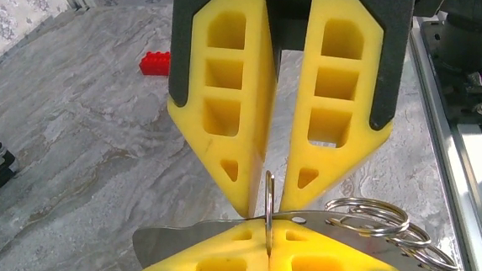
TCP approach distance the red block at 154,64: 40.3 centimetres.
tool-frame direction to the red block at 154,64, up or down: Down.
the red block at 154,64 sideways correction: Left 16.6 centimetres.
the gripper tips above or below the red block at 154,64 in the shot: Below.
